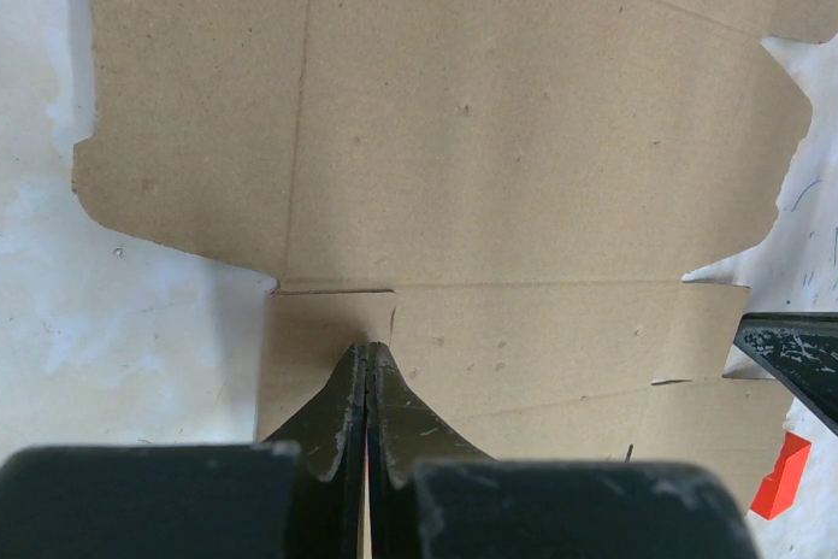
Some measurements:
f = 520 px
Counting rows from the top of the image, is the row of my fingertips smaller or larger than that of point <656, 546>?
Smaller
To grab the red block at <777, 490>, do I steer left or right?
Right
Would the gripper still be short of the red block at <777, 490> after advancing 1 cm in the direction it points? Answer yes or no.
Yes
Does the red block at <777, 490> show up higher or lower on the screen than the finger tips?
Lower
